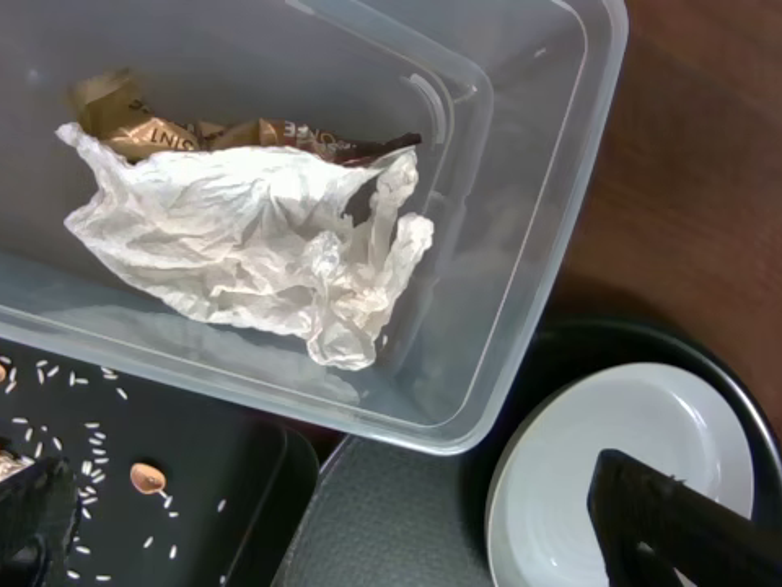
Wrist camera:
1. How much lateral travel brings the tool tip in line with the plate at x=642, y=408 (centimeters)?
19.3 right
